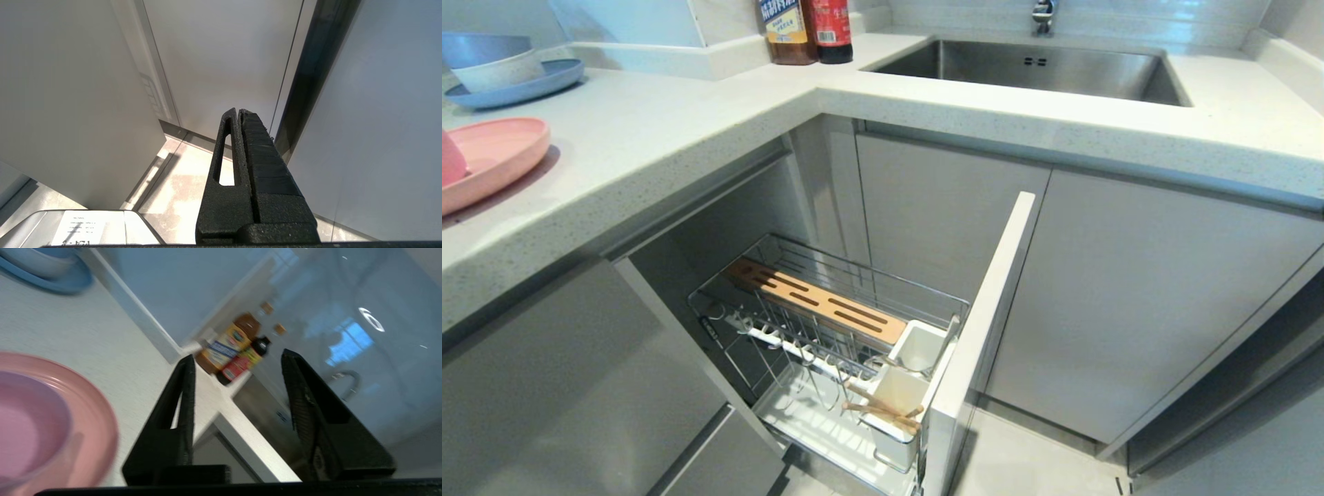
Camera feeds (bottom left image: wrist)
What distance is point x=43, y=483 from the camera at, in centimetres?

I'd estimate 24 centimetres.

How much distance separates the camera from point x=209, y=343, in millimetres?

It's 649 millimetres away.

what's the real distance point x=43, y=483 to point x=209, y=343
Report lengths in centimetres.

That's roughly 48 centimetres.

